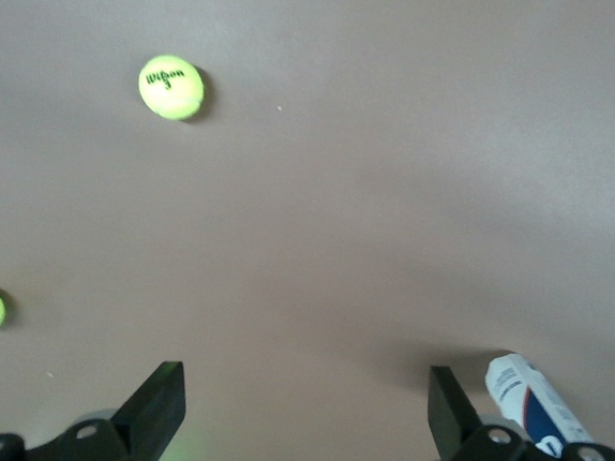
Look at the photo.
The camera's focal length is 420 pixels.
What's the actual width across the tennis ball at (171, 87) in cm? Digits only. 6.8
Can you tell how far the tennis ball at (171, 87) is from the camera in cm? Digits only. 44.9
